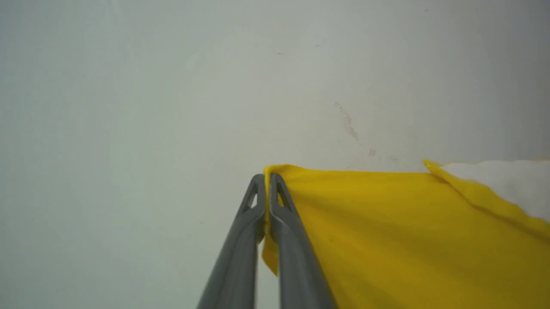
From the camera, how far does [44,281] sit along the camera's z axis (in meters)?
0.413

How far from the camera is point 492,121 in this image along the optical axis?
0.473m

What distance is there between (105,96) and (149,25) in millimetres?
187

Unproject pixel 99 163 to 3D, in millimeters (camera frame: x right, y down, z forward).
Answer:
(-363, 33, 436)

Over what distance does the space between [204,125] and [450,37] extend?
0.621m

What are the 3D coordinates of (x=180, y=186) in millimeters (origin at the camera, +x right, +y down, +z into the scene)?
(-196, 81, 448)

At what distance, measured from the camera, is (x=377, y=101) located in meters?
0.494

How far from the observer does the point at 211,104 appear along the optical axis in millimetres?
469

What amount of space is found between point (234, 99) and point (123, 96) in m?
0.238

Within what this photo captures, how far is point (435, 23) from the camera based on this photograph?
501 millimetres

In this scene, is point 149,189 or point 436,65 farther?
point 436,65

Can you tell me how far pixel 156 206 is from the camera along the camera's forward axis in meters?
0.440

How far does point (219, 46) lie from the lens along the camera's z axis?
1.595ft

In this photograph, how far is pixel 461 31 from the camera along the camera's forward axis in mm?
499

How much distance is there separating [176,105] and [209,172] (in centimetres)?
16.4

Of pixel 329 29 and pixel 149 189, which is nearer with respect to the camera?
pixel 149 189

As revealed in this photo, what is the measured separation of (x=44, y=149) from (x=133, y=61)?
0.269 m

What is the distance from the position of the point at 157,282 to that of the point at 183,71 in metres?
0.453

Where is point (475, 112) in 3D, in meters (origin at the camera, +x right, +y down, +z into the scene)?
(0.469, -0.083, 0.478)

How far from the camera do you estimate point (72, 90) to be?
445 millimetres
